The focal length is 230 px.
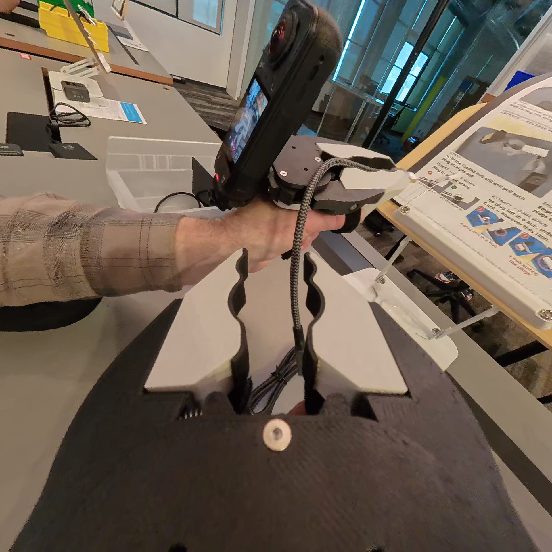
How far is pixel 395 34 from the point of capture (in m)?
4.527

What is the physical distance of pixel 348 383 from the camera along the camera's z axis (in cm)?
6.4

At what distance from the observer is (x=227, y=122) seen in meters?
3.389

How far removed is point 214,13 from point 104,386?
572.7 centimetres

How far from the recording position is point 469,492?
4.5cm

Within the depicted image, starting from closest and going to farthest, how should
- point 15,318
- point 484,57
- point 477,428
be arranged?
point 477,428
point 15,318
point 484,57

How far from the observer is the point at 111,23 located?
73.48 inches

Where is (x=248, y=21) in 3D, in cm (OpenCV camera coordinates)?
(-44.1, -412.9, 376.1)

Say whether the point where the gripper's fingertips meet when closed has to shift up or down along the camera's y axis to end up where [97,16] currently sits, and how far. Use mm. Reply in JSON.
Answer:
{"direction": "up", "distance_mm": 3253}

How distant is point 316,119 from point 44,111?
5.232 meters

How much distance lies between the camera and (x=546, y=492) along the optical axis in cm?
30.0

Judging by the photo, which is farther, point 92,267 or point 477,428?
point 92,267

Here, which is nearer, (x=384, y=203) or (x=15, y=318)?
(x=15, y=318)

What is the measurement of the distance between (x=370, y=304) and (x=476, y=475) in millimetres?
53

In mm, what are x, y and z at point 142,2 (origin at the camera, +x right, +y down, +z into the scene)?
(-1889, -3861, 3269)

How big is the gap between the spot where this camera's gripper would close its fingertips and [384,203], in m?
0.287

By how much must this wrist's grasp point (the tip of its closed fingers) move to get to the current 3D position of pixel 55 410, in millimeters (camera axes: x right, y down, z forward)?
(-201, 137, 59)

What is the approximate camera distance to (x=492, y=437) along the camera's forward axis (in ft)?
1.084

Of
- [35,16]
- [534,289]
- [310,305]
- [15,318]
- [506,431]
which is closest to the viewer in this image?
[310,305]

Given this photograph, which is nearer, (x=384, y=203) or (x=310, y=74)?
(x=310, y=74)

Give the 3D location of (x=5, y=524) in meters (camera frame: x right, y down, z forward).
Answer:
(-0.192, 0.176, 0.164)

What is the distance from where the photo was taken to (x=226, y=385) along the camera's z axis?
7.0cm

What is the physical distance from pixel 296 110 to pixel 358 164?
0.092m

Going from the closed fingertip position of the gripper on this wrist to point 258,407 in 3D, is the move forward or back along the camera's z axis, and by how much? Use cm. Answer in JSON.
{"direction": "forward", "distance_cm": 11.2}

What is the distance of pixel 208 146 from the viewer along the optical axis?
470 mm

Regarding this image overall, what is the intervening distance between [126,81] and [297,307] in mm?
1689

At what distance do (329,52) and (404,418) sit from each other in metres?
0.159
